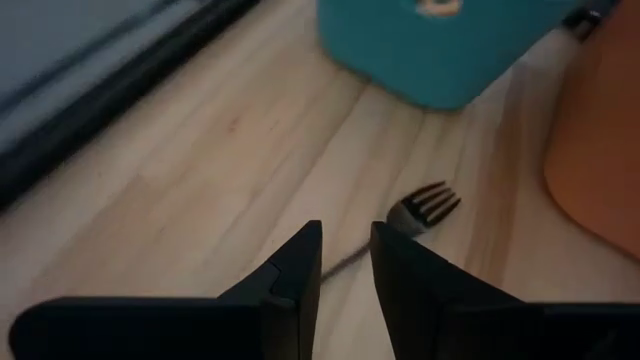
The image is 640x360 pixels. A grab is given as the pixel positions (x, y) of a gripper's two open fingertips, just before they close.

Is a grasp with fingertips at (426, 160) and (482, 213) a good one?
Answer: No

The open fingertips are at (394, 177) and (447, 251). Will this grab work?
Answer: Yes

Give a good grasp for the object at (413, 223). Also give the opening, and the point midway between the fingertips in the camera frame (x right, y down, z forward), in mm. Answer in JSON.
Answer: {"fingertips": [[402, 181], [450, 236]], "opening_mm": 48, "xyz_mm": [70, 17, 219]}

